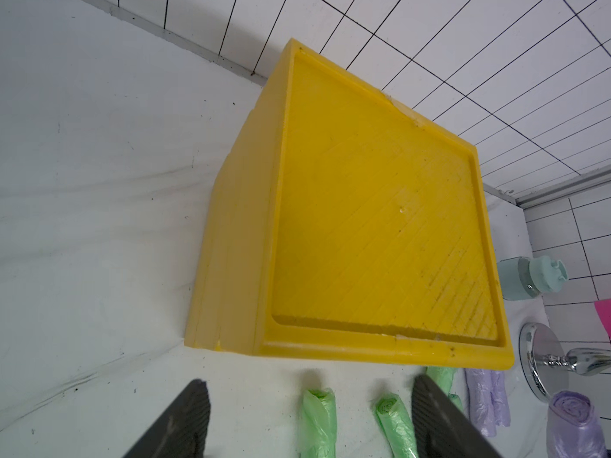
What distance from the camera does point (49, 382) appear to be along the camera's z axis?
0.251m

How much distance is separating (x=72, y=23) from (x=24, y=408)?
38.1 centimetres

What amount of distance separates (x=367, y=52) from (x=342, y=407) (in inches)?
18.85

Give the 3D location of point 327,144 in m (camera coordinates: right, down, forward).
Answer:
(0.015, -0.052, 0.189)

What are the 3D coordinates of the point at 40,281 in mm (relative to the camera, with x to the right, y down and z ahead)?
(-241, 44, 265)

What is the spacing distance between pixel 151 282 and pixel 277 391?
184 millimetres

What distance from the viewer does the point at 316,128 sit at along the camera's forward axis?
7.39 inches

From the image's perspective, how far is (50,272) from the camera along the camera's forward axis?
270 mm

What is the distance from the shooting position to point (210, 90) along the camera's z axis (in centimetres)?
40.7

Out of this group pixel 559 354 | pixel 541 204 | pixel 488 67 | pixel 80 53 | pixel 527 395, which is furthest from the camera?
pixel 541 204

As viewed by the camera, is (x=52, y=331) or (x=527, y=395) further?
(x=527, y=395)

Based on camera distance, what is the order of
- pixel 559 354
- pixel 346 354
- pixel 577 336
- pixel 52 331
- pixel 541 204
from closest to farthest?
pixel 346 354 < pixel 52 331 < pixel 559 354 < pixel 577 336 < pixel 541 204

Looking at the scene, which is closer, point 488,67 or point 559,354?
point 488,67

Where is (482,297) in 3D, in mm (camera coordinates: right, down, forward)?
(137, 49, 228)

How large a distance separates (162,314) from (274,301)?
22.1 cm

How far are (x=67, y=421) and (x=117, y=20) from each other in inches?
16.60

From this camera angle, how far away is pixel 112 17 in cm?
36.4

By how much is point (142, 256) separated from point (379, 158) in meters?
0.260

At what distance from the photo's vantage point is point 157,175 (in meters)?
0.342

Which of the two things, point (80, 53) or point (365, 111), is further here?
point (80, 53)

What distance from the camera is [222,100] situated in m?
0.414

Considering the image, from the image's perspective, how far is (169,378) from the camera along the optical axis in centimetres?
29.6

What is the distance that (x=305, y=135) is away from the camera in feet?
0.594
